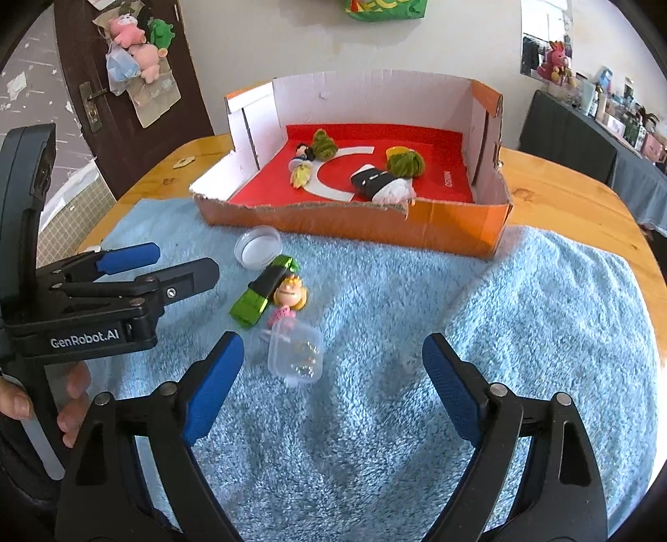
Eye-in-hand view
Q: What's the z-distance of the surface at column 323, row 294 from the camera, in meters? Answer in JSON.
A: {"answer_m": 0.178}
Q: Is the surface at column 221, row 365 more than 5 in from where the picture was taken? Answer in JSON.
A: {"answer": false}
